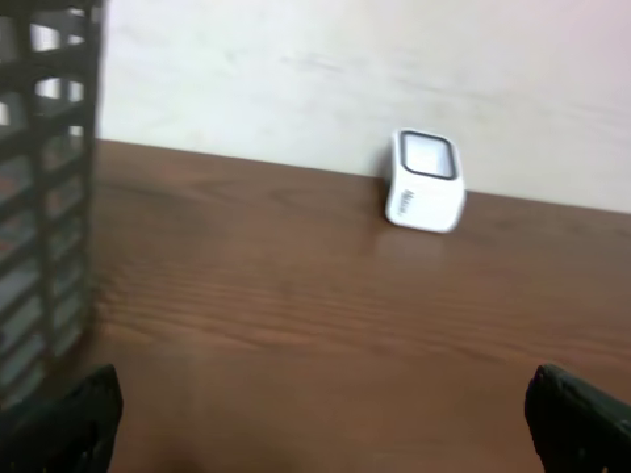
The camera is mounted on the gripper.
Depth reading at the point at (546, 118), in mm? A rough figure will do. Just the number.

610

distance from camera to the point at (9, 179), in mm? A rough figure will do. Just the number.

152

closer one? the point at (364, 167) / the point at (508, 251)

point at (508, 251)

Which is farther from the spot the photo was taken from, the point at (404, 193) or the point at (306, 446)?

point at (404, 193)

